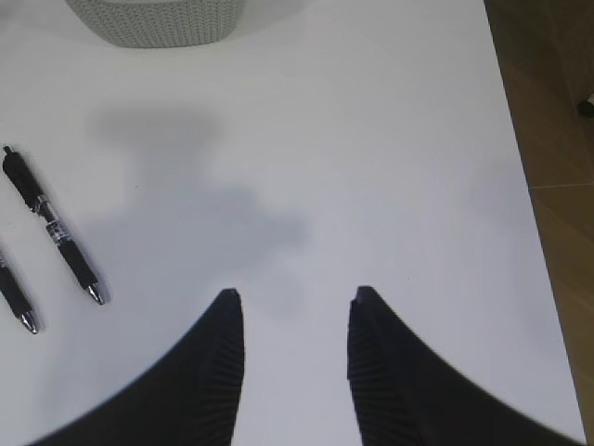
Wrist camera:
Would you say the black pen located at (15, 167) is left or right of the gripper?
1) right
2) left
2)
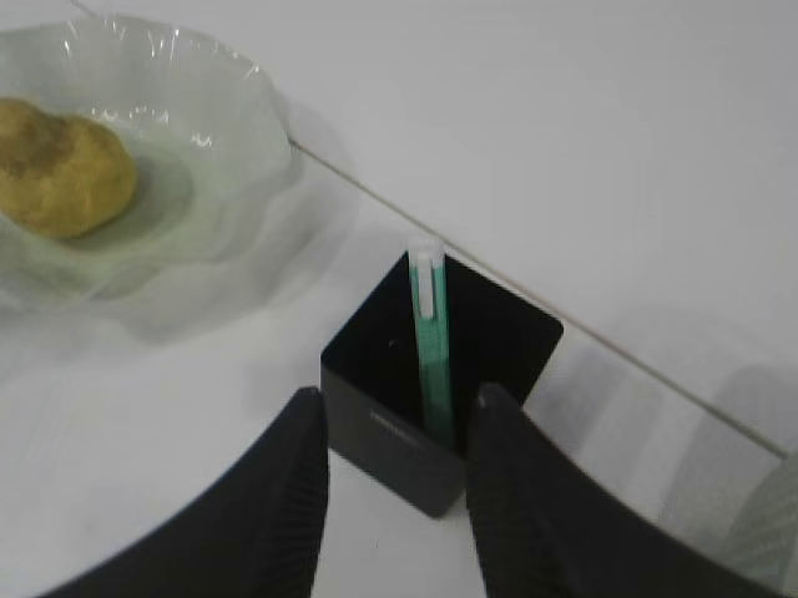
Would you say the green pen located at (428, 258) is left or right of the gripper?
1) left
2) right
2)
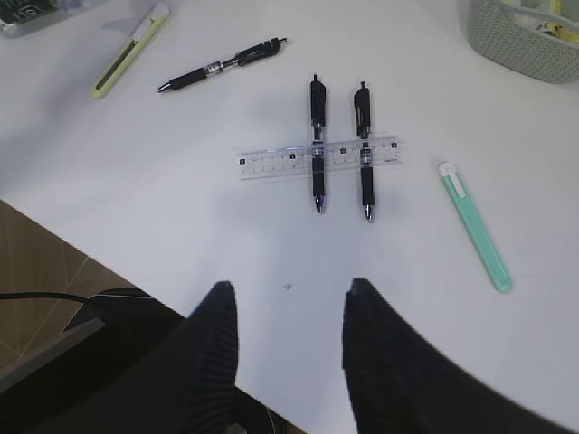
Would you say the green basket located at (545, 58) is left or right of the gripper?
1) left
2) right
2)
